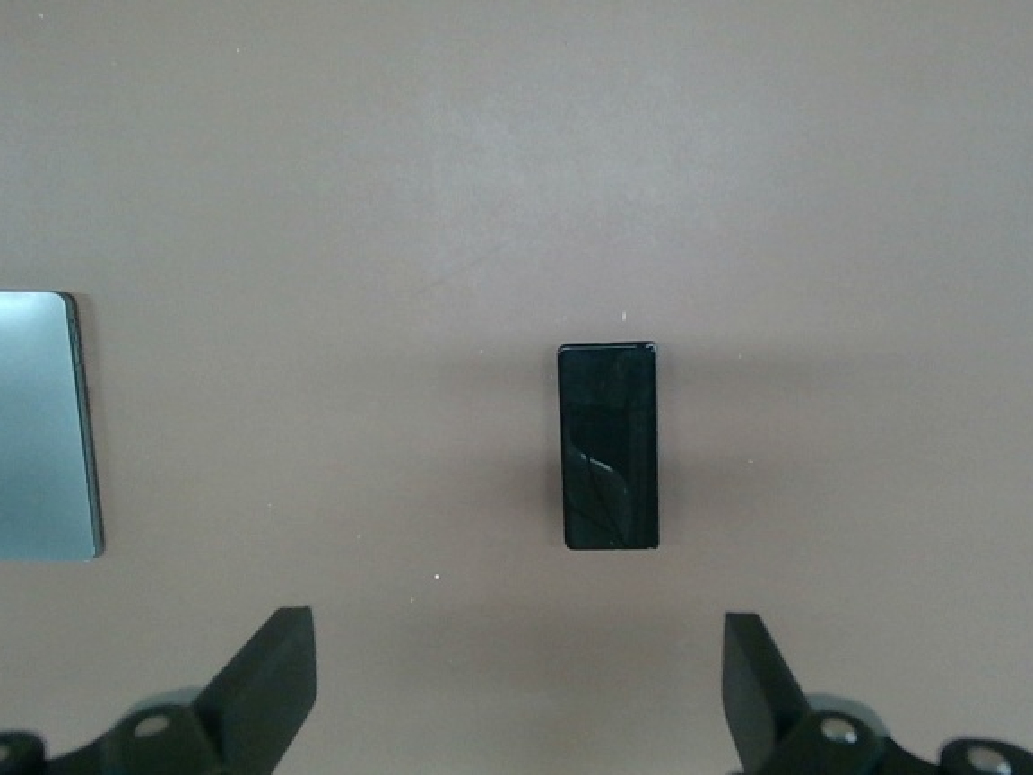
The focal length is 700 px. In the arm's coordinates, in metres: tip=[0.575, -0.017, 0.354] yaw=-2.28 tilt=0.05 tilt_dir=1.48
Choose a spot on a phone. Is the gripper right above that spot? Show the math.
Phone: at (608, 381)
Spot straight below the gripper: (571, 388)
Gap right in the image ≈ 0.027 m
Gap up in the image ≈ 0.005 m
Image right, in the arm's axes = (cos(yaw), sin(yaw)) = (cos(-2.28), sin(-2.28)) = (-0.651, -0.759)
Image up, in the arm's axes = (-sin(yaw), cos(yaw)) = (0.759, -0.651)
Move = gap right · image right + gap up · image up = 0.027 · (-0.651, -0.759) + 0.005 · (0.759, -0.651) = (-0.014, -0.024) m
Goal = tip + move = (0.575, -0.017) + (-0.014, -0.024) = (0.561, -0.041) m
Length of the move = √((-0.014)² + (-0.024)²) = 0.028 m
Lined up (within 0.02 m)? 0.028 ≥ 0.02, so no
